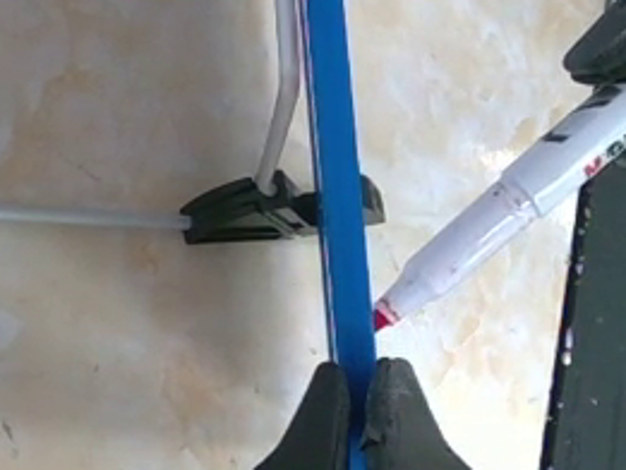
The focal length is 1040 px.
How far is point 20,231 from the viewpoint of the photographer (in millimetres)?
322

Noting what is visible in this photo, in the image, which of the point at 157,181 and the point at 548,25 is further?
the point at 548,25

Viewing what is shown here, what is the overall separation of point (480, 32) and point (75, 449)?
0.892 ft

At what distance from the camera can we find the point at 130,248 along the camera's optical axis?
0.344 metres

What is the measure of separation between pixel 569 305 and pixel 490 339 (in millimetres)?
60

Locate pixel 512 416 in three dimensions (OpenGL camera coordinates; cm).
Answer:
(8.6, -7.8, -44.3)

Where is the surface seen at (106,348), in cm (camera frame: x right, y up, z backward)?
(-6.5, -3.6, -33.1)

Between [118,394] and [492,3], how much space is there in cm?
26.8

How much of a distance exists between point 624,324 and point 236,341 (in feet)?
0.742

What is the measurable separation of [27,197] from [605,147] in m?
0.211

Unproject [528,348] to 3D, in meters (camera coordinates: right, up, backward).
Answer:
(0.096, -0.051, -0.457)

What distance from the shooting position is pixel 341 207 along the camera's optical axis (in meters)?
0.155

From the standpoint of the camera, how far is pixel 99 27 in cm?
35.3

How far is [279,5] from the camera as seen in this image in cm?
39.6

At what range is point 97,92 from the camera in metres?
0.348

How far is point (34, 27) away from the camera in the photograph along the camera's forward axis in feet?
1.110

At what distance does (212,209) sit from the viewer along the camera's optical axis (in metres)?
0.357

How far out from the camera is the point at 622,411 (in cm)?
48.7

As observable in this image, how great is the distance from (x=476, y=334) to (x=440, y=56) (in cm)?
12.4
